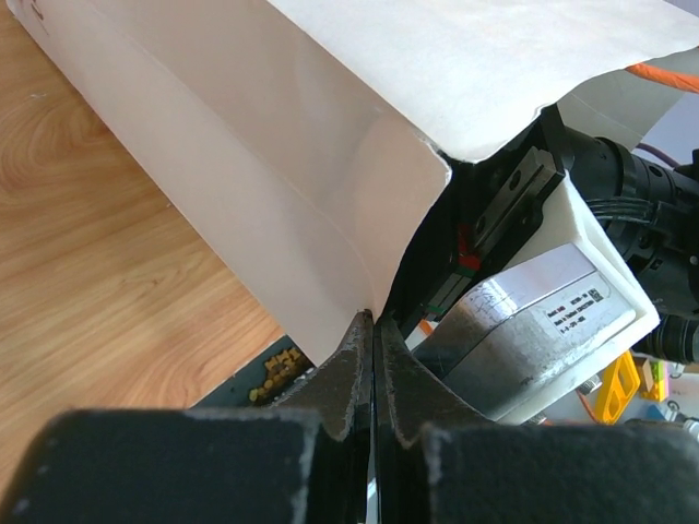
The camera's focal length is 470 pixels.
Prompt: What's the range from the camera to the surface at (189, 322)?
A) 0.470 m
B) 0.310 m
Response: B) 0.310 m

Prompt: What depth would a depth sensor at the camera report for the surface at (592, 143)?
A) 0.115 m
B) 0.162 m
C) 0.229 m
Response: B) 0.162 m

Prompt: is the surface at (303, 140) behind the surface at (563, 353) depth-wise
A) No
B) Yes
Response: B) Yes

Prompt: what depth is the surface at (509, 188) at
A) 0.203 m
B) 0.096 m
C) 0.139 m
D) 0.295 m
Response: C) 0.139 m

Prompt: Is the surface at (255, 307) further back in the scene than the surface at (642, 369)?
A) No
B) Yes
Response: A) No

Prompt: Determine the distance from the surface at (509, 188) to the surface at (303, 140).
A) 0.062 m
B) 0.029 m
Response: A) 0.062 m

